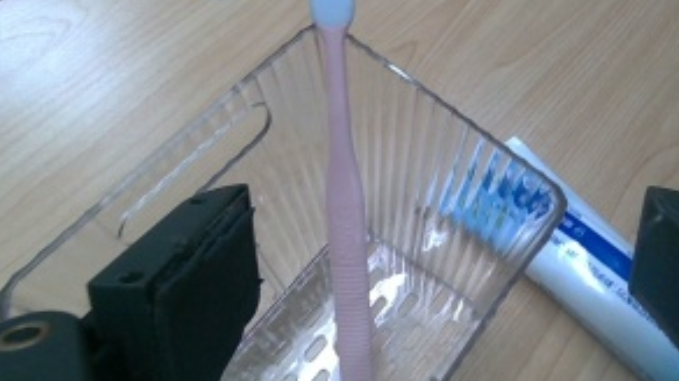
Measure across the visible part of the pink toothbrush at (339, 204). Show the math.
Physical span: about 1.2 cm
Edges: (325, 205), (362, 203)
Span in pixels = sqrt((362 - 325)^2 + (205 - 203)^2) = 37 px
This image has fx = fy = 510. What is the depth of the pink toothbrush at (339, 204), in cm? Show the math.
Distance from the camera = focal length * physical span / span in pixels = 510 * 1.2 / 37 = 16.5 cm
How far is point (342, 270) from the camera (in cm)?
16.3
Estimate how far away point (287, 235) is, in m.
0.201
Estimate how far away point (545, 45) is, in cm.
30.3
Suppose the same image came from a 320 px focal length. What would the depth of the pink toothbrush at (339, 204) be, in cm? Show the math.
Distance from the camera = focal length * physical span / span in pixels = 320 * 1.2 / 37 = 10.4 cm
